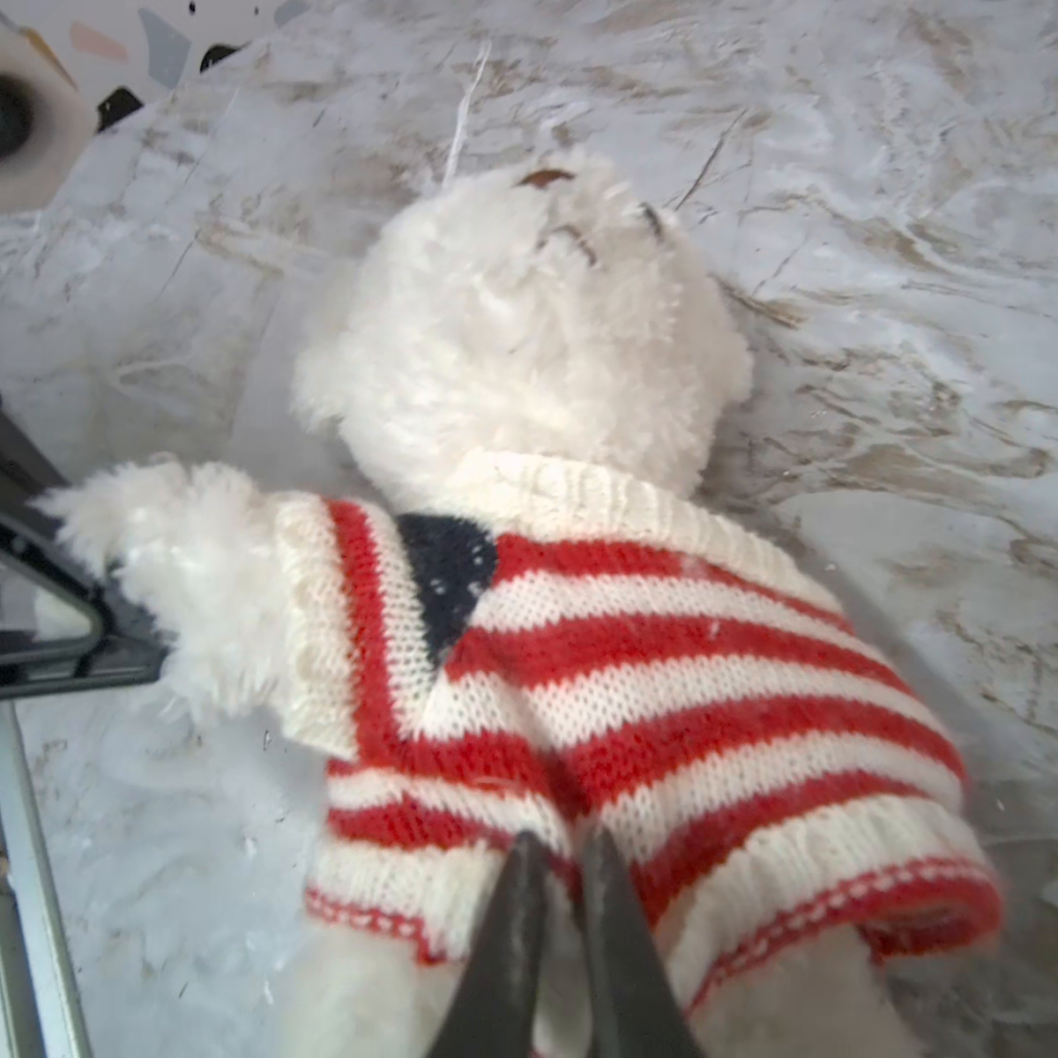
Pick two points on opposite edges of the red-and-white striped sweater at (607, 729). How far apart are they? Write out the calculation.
Physical size ≈ 12.1 cm
Endpoints: (332, 761), (912, 695)
Size in pixels = sqrt((912 - 332)^2 + (761 - 695)^2) = 584 px
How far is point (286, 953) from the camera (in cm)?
17.9
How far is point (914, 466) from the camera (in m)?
0.211
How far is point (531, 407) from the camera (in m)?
0.144
